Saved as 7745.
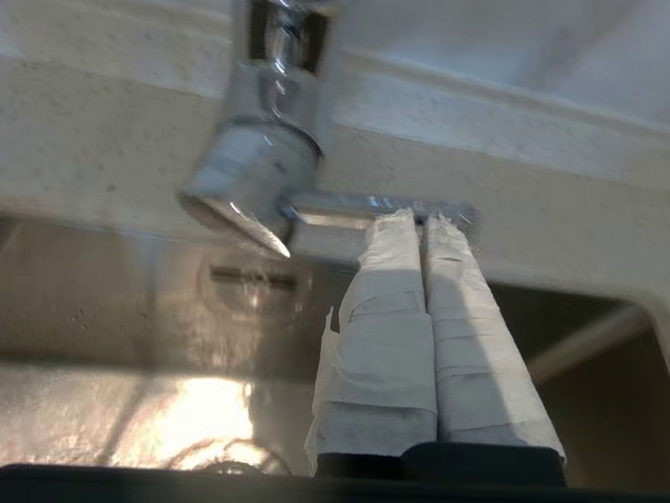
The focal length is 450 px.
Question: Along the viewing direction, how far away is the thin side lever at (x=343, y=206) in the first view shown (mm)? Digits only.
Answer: 177

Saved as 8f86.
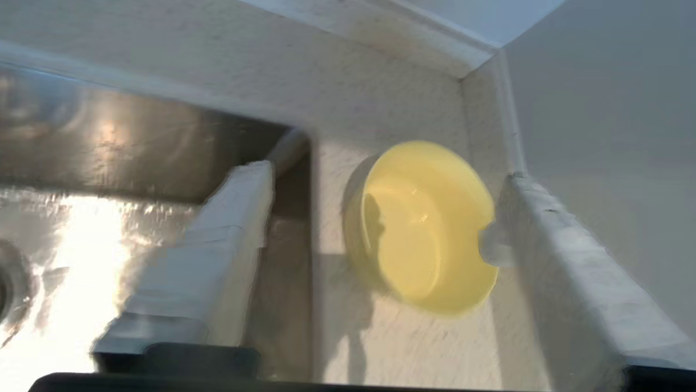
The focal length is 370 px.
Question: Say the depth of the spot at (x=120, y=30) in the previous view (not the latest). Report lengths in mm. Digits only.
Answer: 255

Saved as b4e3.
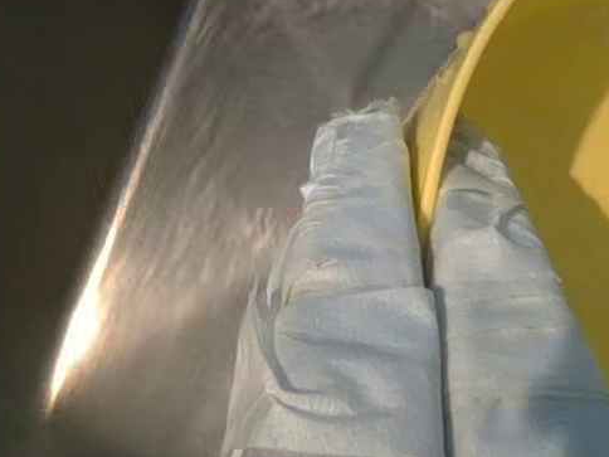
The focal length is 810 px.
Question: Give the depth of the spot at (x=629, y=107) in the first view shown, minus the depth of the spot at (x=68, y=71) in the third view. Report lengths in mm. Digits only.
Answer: -182

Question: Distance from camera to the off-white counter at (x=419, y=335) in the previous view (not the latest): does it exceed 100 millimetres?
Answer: yes

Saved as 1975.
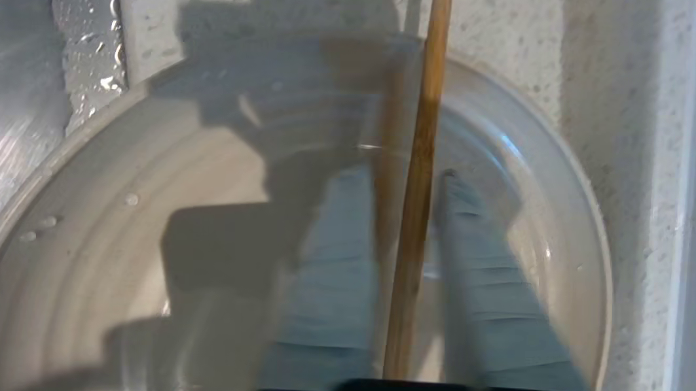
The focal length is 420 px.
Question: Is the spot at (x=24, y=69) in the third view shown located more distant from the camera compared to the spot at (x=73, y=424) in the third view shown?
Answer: no

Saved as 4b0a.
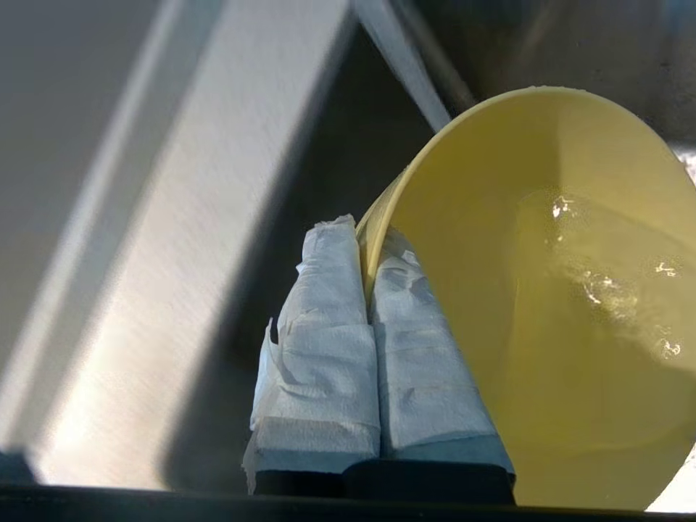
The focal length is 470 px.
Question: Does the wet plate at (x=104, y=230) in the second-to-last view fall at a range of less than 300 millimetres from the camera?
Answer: yes

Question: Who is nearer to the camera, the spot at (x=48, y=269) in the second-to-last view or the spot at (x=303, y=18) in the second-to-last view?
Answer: spot at (x=48, y=269) in the second-to-last view

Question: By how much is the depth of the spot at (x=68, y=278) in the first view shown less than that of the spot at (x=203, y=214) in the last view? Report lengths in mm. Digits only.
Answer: 62

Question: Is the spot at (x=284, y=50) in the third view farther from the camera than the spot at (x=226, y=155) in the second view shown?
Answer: yes

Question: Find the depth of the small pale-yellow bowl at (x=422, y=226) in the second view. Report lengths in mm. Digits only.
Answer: 312

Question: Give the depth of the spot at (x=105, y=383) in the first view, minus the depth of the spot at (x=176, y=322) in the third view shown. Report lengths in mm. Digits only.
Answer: -99

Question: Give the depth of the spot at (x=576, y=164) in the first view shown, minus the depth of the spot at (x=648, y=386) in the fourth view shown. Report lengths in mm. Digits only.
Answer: 141

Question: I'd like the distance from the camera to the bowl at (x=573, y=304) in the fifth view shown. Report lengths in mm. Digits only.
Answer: 209

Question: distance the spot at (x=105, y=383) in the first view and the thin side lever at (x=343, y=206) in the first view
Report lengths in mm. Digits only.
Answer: 328

